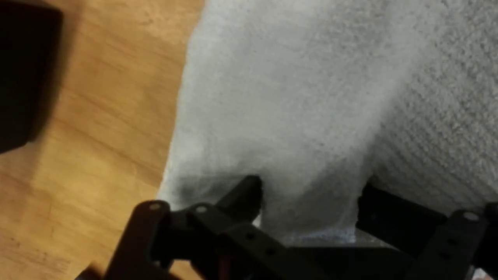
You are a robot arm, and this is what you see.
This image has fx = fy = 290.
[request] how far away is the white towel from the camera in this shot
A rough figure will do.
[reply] 130 mm.
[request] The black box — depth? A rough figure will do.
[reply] 130 mm.
